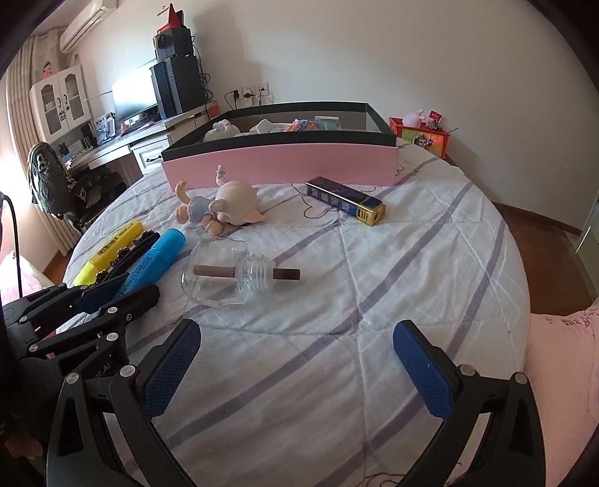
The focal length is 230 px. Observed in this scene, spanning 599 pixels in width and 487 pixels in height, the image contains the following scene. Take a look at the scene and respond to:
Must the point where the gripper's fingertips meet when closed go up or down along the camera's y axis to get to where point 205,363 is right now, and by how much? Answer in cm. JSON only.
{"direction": "down", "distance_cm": 2.2}

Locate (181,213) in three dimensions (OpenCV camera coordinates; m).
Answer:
(-0.103, -0.039, 0.188)

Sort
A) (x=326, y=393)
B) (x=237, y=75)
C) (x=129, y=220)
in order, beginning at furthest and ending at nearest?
1. (x=237, y=75)
2. (x=129, y=220)
3. (x=326, y=393)

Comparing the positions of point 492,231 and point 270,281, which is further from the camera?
point 492,231

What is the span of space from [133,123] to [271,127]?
6.152 feet

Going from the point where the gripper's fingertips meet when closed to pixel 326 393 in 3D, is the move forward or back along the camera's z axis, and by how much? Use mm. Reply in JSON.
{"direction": "back", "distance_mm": 34}

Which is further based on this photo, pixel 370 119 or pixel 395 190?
pixel 370 119

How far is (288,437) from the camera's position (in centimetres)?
8.0

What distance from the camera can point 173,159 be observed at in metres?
0.242

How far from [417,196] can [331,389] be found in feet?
0.649

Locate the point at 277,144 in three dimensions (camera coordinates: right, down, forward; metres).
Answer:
(-0.018, -0.116, 0.218)

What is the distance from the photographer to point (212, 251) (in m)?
0.178

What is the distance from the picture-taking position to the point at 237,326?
0.127 metres

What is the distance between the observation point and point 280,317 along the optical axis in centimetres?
13.0

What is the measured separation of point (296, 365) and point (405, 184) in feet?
0.704

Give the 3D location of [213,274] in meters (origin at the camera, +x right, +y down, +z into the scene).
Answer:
(-0.054, 0.012, 0.146)

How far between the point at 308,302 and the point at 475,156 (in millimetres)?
1735

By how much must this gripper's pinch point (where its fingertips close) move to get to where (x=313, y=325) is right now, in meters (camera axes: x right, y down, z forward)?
(0.009, 0.002, -0.005)

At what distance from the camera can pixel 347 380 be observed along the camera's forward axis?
99mm

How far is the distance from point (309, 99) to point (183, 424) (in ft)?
4.895

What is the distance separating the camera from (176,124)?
93.7 cm

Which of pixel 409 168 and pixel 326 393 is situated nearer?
pixel 326 393

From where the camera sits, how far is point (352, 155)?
0.703 ft

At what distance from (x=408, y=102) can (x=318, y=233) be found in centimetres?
140.6

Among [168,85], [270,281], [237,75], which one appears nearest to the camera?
[270,281]

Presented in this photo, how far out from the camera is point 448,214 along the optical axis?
0.182 metres

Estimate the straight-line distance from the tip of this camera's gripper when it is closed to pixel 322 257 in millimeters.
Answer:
52
